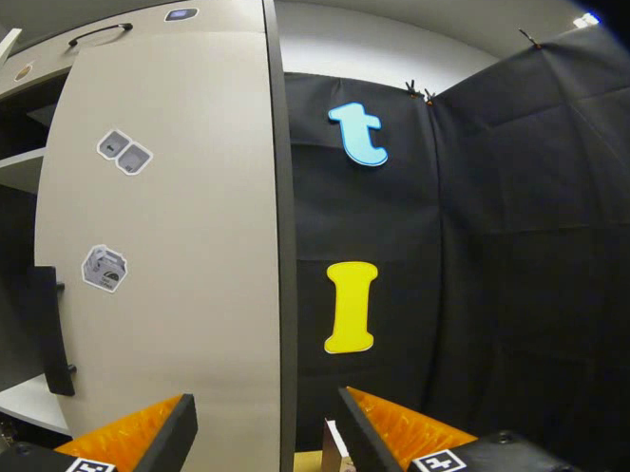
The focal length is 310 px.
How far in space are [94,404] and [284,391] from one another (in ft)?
0.643

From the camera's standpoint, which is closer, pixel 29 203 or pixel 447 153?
pixel 29 203

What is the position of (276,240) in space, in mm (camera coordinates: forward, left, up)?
(267, 34, -5)

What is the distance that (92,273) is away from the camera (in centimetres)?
22.0

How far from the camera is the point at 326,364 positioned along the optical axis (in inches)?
34.94

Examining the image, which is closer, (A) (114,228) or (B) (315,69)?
(A) (114,228)

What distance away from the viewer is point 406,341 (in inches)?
37.71

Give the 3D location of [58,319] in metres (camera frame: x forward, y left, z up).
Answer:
(0.182, 0.216, -0.079)

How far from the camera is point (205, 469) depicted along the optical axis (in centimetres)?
22.0

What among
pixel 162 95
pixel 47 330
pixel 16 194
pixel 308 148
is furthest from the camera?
pixel 308 148

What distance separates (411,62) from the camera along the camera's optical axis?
4.067 feet

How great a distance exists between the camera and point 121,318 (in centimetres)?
22.2

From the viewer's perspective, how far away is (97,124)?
0.237 meters

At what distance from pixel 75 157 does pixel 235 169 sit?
0.169 metres

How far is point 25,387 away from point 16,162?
458 millimetres

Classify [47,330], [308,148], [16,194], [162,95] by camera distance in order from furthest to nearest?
[308,148]
[16,194]
[162,95]
[47,330]

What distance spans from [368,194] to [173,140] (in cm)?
77.6

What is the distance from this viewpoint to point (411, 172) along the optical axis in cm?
101.8

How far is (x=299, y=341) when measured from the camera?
34.41 inches

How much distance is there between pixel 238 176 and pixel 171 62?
7.36 inches

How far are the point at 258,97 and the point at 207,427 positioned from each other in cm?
38.4

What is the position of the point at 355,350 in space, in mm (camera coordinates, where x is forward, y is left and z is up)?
(914, -144, -412)
